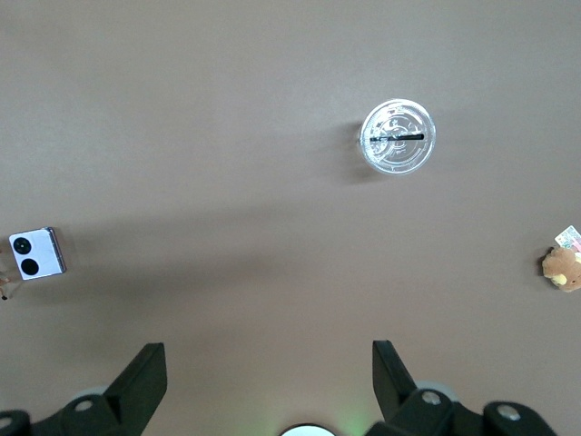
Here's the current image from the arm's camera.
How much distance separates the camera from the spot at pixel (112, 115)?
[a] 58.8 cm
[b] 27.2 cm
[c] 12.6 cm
a
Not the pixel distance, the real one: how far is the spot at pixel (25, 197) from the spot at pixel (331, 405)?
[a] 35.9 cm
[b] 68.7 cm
b
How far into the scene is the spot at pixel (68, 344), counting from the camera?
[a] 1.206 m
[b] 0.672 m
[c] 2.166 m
b
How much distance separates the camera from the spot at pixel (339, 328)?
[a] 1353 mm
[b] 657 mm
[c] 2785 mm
b
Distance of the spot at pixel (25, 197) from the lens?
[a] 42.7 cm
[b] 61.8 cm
b
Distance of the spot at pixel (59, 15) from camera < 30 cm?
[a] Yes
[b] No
b
